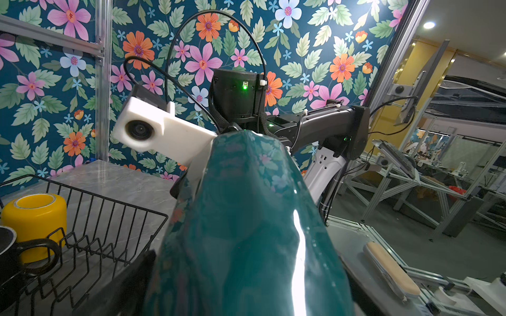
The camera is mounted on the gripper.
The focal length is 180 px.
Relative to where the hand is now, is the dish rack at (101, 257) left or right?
left
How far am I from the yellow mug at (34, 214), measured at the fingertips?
0.42 m
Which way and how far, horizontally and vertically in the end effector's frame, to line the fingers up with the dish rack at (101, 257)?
0.29 m left, then 0.25 m down
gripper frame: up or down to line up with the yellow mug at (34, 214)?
down
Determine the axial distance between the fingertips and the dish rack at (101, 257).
0.19 m
